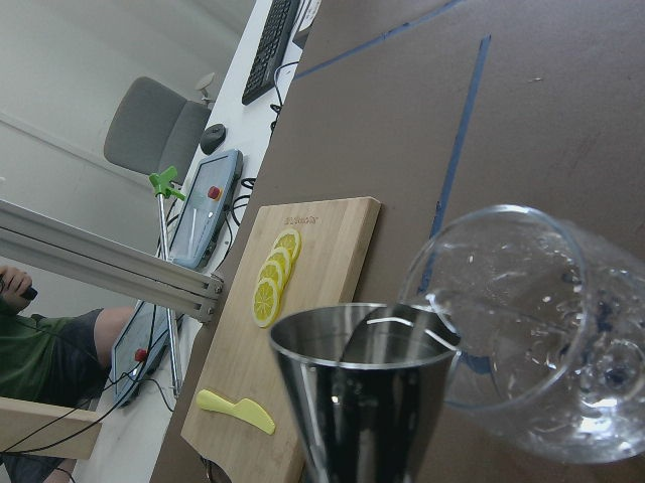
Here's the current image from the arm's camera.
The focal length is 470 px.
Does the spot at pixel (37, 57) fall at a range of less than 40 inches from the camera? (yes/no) No
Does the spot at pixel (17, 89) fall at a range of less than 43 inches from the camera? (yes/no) No
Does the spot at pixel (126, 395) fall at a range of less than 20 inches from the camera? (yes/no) No
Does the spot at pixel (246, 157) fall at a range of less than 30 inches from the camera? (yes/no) No
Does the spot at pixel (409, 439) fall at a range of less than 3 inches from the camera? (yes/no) No
